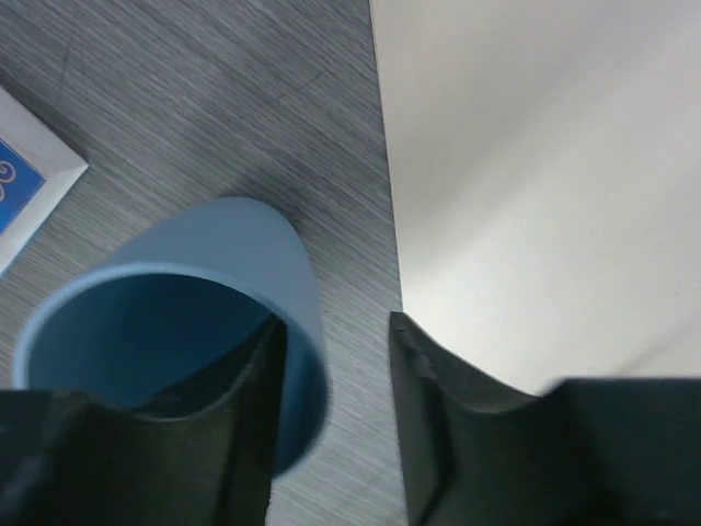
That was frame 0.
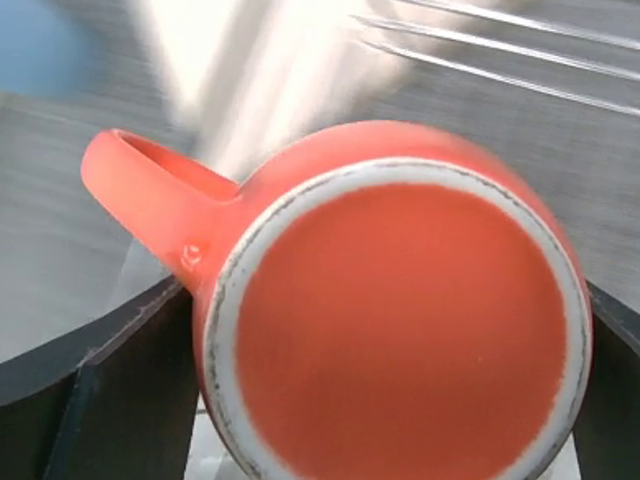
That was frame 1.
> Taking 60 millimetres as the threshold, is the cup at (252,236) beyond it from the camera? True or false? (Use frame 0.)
True.
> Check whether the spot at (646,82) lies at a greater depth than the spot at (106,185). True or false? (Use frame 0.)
False.
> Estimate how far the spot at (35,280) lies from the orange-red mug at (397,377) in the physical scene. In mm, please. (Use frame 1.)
449 millimetres.
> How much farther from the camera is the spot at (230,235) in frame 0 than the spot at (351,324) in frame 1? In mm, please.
37 millimetres.
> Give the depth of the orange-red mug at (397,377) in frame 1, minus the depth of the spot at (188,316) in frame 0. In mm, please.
-85 millimetres.
